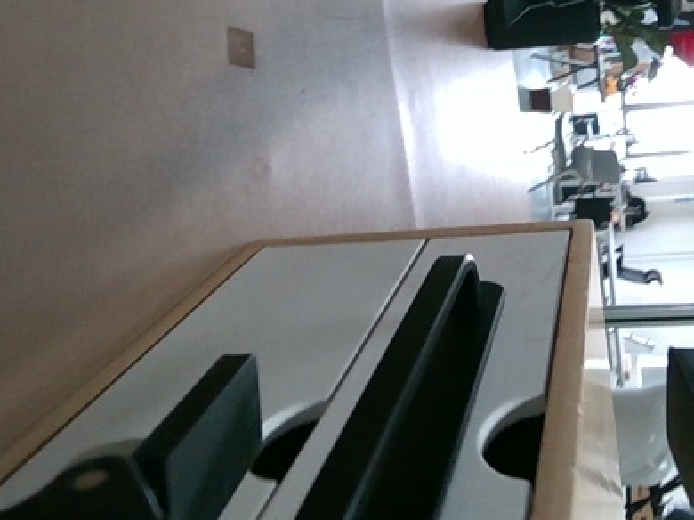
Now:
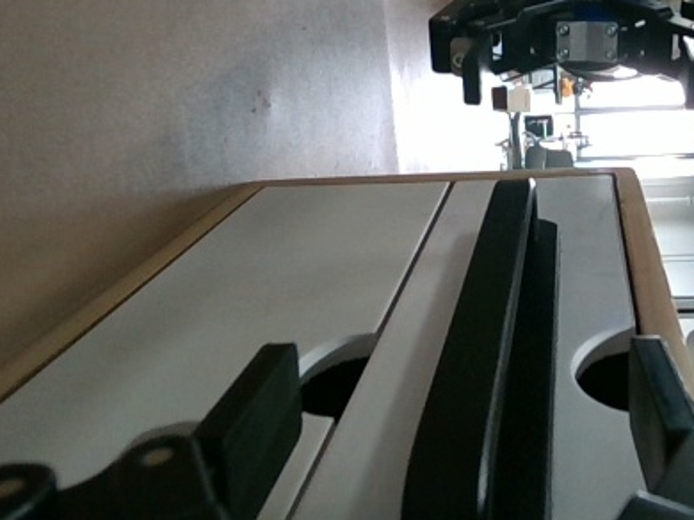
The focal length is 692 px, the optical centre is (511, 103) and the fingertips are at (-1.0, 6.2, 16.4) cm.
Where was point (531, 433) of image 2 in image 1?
[423, 501]
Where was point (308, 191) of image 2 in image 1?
[300, 251]
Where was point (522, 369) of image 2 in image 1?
[430, 437]
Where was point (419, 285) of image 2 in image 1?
[371, 351]
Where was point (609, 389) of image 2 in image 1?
[512, 452]
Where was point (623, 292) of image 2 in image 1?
[543, 358]
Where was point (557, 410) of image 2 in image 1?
[454, 478]
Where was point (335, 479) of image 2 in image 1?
out of view
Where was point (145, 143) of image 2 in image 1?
[144, 222]
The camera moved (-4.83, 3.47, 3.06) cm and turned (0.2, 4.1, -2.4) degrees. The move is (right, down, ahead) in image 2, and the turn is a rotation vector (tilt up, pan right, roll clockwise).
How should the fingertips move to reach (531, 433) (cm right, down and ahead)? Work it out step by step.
Match in image 1: (423, 501)
Lens distortion: small
Without the rotation = (423, 501) rotated by (-0.2, -4.1, 2.4) degrees = (355, 504)
Shift in x = 355 − 531 = -176 px
Pixels from centre = 355 − 511 = -156 px
Depth = (focal length × move right − pixels from centre × move ahead) / shift = (692 × (-4.83) − (-156) × 3.06) / (-176) = (-3342.36 − (-477.36)) / (-176) = -2865 / (-176) = 16.3 cm
Right of the camera = (x − centre x) × depth / focal length = (531 − 511) × 16.3 / 692 = 0.5 cm
Down from the camera = (y − centre y) × depth / focal length = (433 − 103) × 16.3 / 692 = 7.8 cm
Offset = (right, down, depth) − fingertips = (0.5, 7.8, 16.3) − (-1.0, 6.2, 16.4) = (1.5, 1.6, -0.1) cm
Between the fingers? maybe
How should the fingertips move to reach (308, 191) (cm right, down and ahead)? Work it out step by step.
Match in image 1: (300, 251)
Lens distortion: small
Without the rotation = (300, 251) rotated by (-0.2, -4.1, 2.4) degrees = (238, 247)
Shift in x = 238 − 308 = -70 px
Pixels from centre = 238 − 511 = -273 px
Depth = (focal length × move right − pixels from centre × move ahead) / shift = (692 × (-4.83) − (-273) × 3.06) / (-70) = (-3342.36 − (-835.38)) / (-70) = -2506.98 / (-70) = 35.8 cm
Right of the camera = (x − centre x) × depth / focal length = (308 − 511) × 35.8 / 692 = -10.5 cm
Down from the camera = (y − centre y) × depth / focal length = (191 − 103) × 35.8 / 692 = 4.6 cm
Offset = (right, down, depth) − fingertips = (-10.5, 4.6, 35.8) − (-1.0, 6.2, 16.4) = (-9.5, -1.6, 19.4) cm
Between the fingers? no
